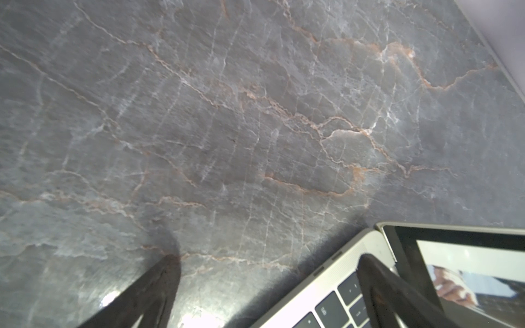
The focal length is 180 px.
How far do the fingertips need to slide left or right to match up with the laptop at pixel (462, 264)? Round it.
Right: 10 cm
